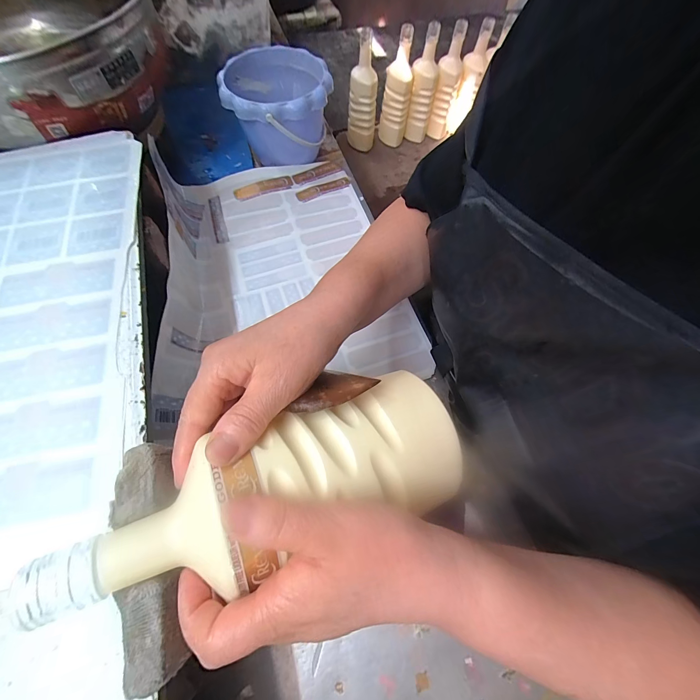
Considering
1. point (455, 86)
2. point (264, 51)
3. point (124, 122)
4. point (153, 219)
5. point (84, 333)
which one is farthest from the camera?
point (455, 86)

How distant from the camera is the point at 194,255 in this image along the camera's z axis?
16.34 inches

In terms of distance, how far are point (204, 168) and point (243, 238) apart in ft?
0.532

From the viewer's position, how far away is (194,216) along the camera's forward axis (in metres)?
0.443

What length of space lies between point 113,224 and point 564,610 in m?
0.434

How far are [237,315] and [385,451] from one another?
27.9 cm

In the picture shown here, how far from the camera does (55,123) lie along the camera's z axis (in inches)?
12.15

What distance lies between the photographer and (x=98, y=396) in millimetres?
223

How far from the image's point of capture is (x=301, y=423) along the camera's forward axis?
0.199 metres

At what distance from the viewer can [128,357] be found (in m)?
0.236

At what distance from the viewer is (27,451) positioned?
8.25 inches

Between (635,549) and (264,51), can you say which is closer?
(635,549)

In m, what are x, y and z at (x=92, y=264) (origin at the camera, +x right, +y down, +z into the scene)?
(-0.223, -0.074, 0.264)

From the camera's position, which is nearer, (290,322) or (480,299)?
(290,322)

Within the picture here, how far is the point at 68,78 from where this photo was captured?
0.955ft

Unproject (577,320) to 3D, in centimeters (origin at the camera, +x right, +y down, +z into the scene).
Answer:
(13.4, -1.7, 18.0)

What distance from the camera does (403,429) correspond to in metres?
0.210

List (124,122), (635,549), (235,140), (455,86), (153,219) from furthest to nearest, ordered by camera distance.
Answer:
1. (455,86)
2. (235,140)
3. (124,122)
4. (153,219)
5. (635,549)

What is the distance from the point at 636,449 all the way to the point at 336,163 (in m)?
0.538

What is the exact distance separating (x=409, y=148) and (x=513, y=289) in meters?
0.973

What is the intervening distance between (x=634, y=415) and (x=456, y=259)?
148 mm

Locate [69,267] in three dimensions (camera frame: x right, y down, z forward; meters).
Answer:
(-0.243, -0.071, 0.263)

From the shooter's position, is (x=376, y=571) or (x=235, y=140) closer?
(x=376, y=571)
